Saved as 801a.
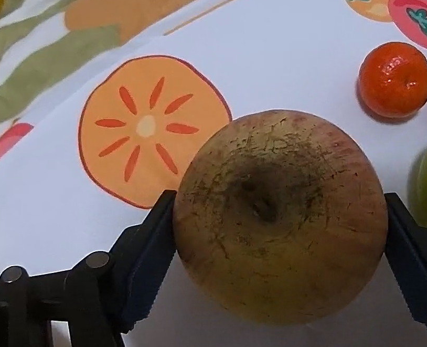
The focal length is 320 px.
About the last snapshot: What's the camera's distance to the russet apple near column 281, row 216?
8.6 cm
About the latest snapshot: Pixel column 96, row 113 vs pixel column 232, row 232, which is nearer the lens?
Pixel column 232, row 232
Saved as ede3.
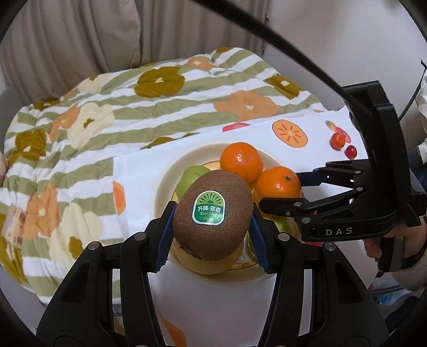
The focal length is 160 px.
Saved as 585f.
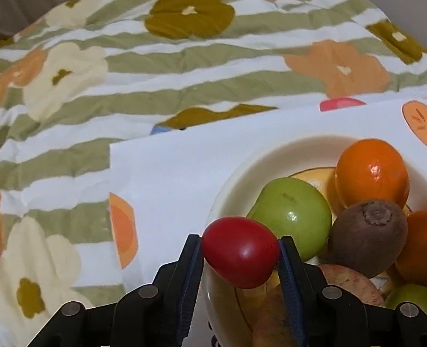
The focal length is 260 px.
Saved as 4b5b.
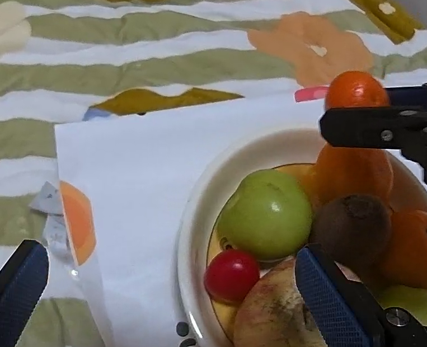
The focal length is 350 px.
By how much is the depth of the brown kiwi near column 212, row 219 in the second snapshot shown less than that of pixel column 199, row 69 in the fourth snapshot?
48.9 cm
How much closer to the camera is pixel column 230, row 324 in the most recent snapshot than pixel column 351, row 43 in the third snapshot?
41.1 cm
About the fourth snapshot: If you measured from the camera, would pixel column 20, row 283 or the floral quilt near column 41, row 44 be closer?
Pixel column 20, row 283
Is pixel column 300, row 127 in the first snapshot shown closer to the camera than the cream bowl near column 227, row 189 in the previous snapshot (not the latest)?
Yes
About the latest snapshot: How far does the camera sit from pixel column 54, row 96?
50.3 cm
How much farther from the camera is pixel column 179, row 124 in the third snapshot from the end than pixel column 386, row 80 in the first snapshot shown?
46.1 cm
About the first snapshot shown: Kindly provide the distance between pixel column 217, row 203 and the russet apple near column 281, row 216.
1.8 cm
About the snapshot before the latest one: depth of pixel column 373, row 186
14.7 cm
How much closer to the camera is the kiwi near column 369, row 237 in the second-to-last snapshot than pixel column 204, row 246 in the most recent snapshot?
8.7 cm
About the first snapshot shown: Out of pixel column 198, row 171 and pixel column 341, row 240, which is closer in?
Pixel column 341, row 240
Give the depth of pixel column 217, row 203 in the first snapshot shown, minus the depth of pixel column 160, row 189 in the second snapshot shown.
-10.7 cm
